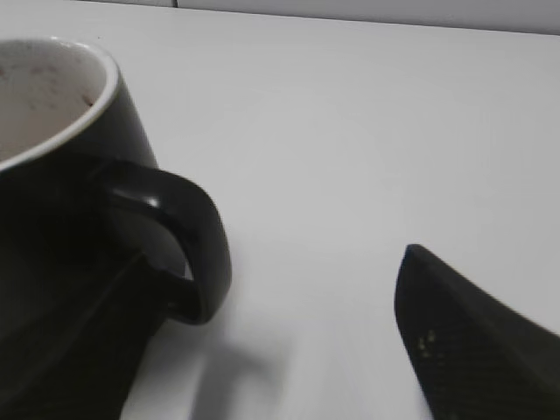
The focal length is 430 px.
- the surface at (x=71, y=297) z distance from camera: 9.2 cm
- d_depth(the surface at (x=241, y=364), the surface at (x=91, y=164)): 4.4 cm
- the surface at (x=241, y=163) → the surface at (x=120, y=68) length: 14.1 cm
- viewer distance to the surface at (x=241, y=163): 23.0 cm
